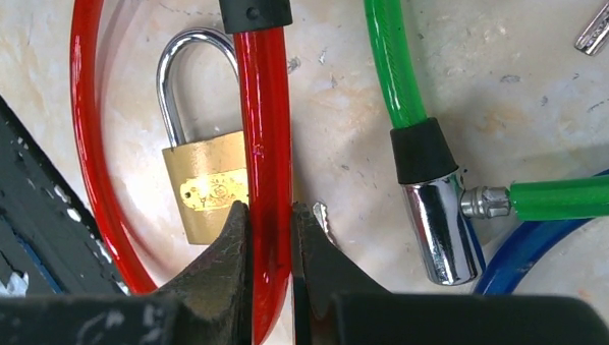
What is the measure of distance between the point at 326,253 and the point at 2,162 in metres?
0.297

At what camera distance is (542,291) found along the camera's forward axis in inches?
6.56

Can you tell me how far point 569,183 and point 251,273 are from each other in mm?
107

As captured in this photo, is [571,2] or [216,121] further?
[216,121]

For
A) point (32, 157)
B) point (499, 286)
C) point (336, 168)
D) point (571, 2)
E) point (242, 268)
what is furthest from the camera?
point (32, 157)

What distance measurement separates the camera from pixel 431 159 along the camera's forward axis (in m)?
0.150

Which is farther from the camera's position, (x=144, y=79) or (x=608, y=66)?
(x=144, y=79)

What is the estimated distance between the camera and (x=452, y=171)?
0.151m

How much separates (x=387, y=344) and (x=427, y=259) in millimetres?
135

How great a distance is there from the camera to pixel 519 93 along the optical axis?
152 mm

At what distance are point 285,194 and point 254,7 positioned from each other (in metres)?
0.051

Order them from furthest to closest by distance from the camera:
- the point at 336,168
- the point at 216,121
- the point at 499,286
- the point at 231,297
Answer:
the point at 216,121 > the point at 336,168 > the point at 499,286 > the point at 231,297

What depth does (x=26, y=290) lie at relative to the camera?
0.315 meters

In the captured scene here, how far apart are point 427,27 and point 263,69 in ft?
0.265

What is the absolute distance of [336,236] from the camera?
19.6 cm

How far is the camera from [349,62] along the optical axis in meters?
0.176

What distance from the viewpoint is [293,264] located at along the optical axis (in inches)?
3.88

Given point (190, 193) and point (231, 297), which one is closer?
point (231, 297)

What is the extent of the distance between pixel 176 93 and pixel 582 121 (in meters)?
0.174

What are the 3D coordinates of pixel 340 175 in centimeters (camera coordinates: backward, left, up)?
(-19.1, -1.5, -0.1)

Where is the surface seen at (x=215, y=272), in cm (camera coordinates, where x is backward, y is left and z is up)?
(-8.6, 1.7, -1.9)

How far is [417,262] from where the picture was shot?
0.186 metres

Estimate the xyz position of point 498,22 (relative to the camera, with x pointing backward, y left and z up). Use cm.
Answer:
(-14.9, -6.7, 5.1)
